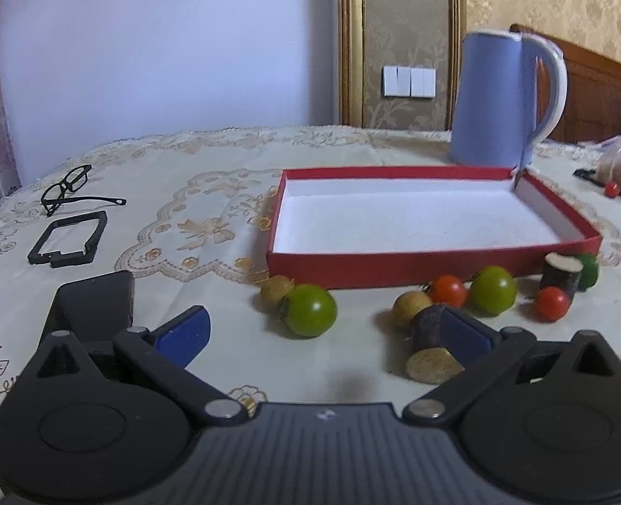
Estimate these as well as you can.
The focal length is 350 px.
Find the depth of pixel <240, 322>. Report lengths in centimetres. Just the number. 24.0
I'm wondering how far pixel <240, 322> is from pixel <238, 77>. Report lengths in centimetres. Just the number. 94.5
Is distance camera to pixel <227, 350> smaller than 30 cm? yes
